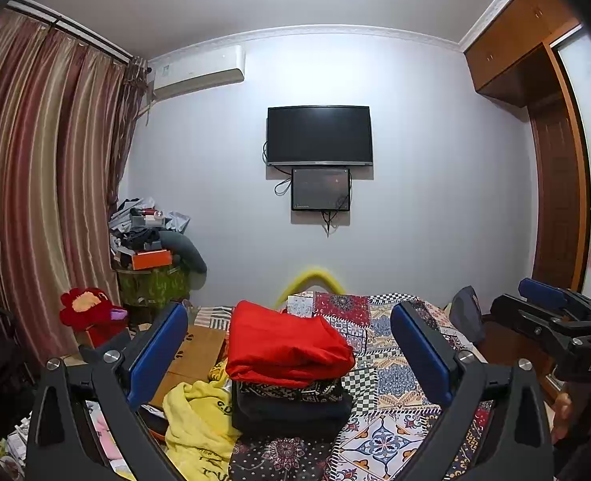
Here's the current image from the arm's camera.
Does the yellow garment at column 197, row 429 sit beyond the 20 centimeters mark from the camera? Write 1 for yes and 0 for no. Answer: 1
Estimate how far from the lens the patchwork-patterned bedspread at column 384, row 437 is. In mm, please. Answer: Looks like 349 millimeters.
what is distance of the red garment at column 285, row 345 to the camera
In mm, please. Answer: I'd say 385 millimeters.
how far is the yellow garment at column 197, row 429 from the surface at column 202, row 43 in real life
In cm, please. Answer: They're about 239.1 centimeters apart.
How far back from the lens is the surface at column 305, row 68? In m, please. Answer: Estimated at 1.469 meters.
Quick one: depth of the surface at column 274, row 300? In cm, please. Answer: The surface at column 274, row 300 sits about 172.3 centimeters away.
